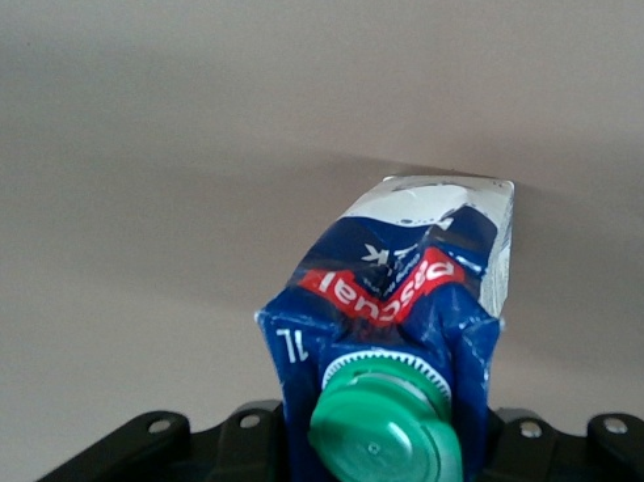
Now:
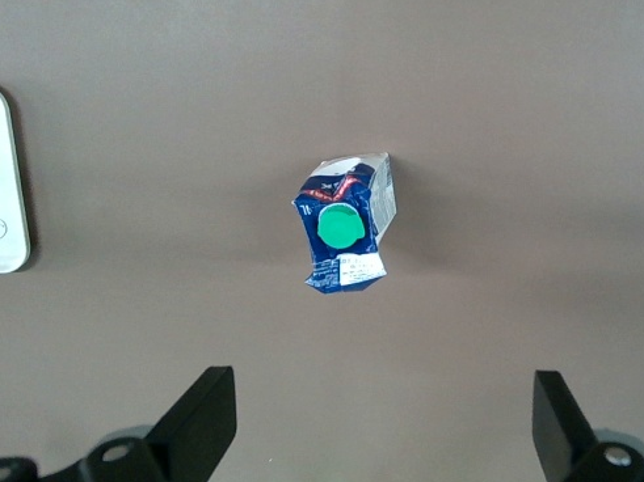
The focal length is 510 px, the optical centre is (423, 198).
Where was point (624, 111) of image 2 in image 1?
out of view
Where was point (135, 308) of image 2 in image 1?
[27, 365]
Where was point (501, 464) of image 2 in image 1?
out of view
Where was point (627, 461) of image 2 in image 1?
on the gripper
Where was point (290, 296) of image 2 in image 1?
hidden
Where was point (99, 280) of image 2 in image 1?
out of view
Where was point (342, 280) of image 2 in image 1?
out of view
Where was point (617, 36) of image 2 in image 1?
out of view
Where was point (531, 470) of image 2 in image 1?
out of view
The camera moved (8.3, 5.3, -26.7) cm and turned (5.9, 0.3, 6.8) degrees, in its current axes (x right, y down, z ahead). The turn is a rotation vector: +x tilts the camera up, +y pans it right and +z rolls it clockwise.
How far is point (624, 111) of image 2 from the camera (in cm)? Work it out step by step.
Match in image 1: out of view, so can't triangulate
Estimated depth ≈ 54.4 cm
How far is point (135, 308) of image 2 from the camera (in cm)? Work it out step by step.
Match in image 1: (27, 365)
Lens distortion: small
Corrected for the turn = (27, 365) rotated by (-5.9, -0.3, -6.8) degrees = (31, 475)
Parallax in y = 475 - 308 = 167 px
Pixels from centre = 475 - 198 = 277 px
Depth = (focal length * move down - pixels from centre * move ahead) / parallax = (510 * 5.3 - 277 * (-26.7)) / 167 = (2703 - (-7395.9)) / 167 = 10098.9 / 167 = 60.5 cm
